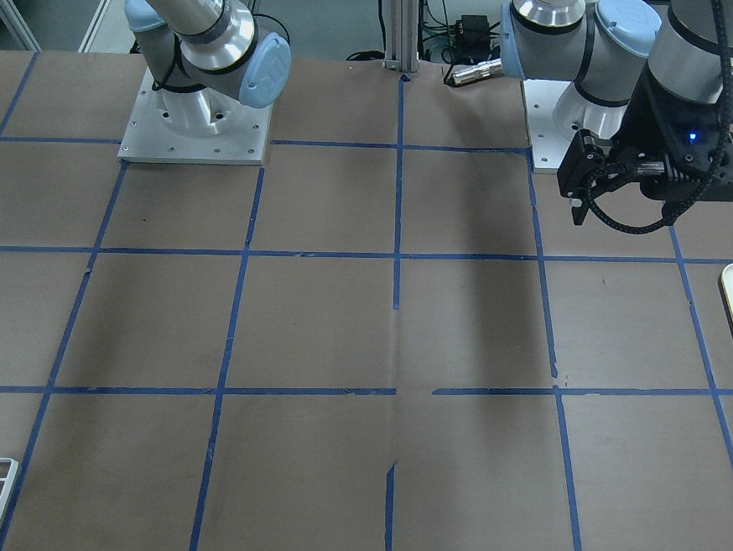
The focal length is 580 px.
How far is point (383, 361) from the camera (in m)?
0.873
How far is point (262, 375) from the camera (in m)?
0.860
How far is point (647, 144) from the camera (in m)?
0.462
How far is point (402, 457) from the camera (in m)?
0.805
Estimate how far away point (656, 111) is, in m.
0.434
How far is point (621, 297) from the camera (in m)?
0.951
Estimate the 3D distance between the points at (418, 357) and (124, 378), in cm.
42.4
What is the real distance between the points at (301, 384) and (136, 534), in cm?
27.7
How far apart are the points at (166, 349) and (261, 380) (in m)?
0.153
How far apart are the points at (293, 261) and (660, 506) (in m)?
0.659
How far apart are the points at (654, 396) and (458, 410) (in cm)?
29.4
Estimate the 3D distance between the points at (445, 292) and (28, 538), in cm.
64.5
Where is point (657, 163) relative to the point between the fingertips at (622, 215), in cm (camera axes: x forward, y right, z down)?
-16.9, -2.8, -1.1
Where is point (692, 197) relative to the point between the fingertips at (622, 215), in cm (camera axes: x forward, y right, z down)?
-17.3, -0.5, 1.4
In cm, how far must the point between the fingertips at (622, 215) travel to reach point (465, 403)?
38.2
